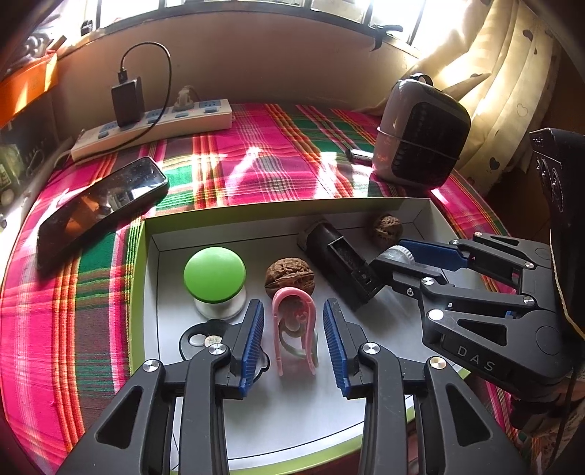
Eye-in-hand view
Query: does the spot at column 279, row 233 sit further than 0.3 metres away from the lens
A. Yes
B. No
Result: B. No
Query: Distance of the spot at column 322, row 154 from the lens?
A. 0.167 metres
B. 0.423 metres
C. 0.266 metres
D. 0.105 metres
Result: C. 0.266 metres
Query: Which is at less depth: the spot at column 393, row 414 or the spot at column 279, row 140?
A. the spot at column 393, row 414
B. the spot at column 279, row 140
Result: A. the spot at column 393, row 414
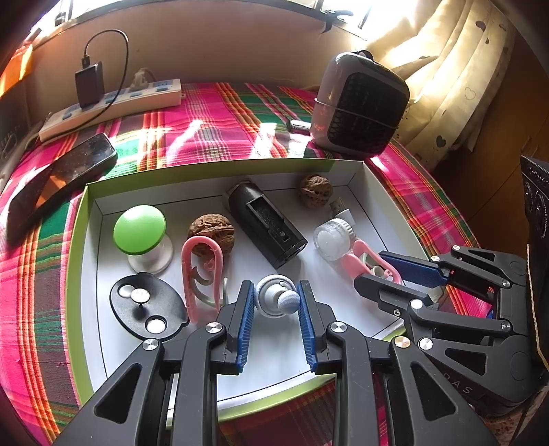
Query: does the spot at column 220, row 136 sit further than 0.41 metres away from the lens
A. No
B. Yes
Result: A. No
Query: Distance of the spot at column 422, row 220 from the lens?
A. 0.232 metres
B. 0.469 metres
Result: A. 0.232 metres
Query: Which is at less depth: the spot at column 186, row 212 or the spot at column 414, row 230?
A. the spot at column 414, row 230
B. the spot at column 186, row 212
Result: B. the spot at column 186, row 212
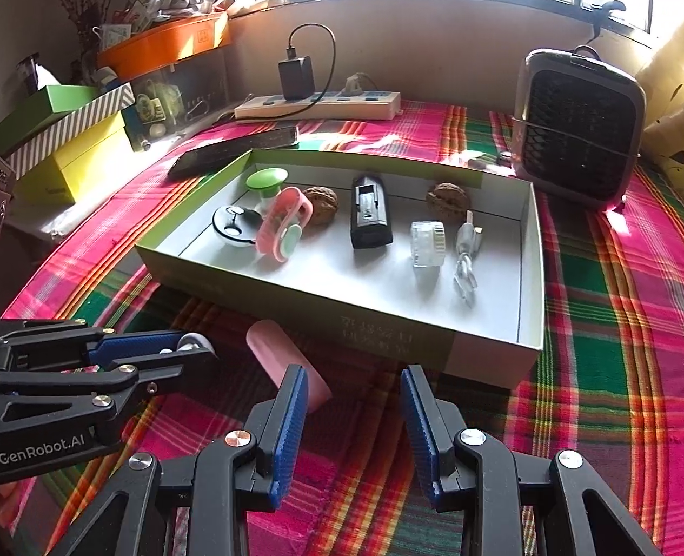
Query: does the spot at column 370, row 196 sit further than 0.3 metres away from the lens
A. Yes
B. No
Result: B. No
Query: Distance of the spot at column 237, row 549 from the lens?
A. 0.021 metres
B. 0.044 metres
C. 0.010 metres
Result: B. 0.044 metres
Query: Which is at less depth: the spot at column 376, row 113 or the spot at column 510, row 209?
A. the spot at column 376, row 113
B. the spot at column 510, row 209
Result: B. the spot at column 510, row 209
